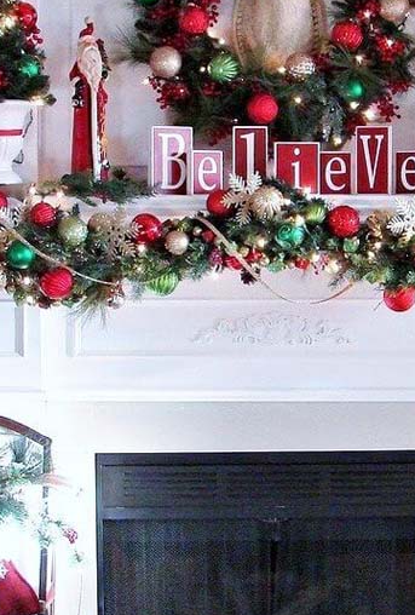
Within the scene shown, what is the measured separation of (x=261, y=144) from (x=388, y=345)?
628 mm

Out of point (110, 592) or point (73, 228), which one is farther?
point (110, 592)

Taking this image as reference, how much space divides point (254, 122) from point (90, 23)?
19.1 inches

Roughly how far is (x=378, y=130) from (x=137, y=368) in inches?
34.4

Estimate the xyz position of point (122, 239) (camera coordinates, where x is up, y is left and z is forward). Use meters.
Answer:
(0.16, 0.20, 2.53)

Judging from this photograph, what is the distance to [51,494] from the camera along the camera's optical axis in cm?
281

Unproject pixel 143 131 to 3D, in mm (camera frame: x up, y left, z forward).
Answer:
(462, 169, 2830)

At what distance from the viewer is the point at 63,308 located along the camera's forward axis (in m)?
2.85

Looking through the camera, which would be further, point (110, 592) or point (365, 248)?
point (110, 592)

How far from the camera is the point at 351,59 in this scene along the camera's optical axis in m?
2.66

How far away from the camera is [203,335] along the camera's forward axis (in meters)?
2.82

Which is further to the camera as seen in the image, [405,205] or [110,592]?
[110,592]

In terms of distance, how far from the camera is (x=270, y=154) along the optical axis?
8.94 ft

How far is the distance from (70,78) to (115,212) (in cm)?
38

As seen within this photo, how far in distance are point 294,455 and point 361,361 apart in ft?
1.04

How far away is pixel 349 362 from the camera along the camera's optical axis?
283 cm

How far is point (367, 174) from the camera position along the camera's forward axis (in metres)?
2.70

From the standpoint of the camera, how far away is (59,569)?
2.97 metres

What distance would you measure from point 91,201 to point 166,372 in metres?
0.50

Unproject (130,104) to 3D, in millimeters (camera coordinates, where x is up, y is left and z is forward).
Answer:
(532, 204, 2824)

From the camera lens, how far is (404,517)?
2951 millimetres
